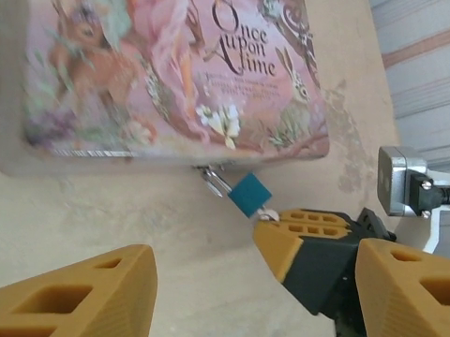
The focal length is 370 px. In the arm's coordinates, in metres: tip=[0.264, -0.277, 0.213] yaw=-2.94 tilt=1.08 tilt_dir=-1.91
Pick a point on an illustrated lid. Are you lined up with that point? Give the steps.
Illustrated lid: pixel (170, 43)
Spot straight below the gripper: (28, 267)
Offset right in the image ≈ 0.029 m
Offset up in the image ≈ 0.136 m
Image right, in the arm's axes = (cos(yaw), sin(yaw)) = (cos(-2.94), sin(-2.94)) = (-0.980, -0.200)
Image up, in the arm's axes = (-sin(yaw), cos(yaw)) = (0.200, -0.980)
Move = offset right × image right + offset up × image up = 0.029 × (-0.980, -0.200) + 0.136 × (0.200, -0.980) = (-0.001, -0.139) m
Target = tip + move = (0.264, -0.277) + (-0.001, -0.139) = (0.263, -0.416) m
Length of the move = √((-0.001)² + (-0.139)²) = 0.139 m
Lined up (within 0.02 m)? 0.139 ≥ 0.02, so no
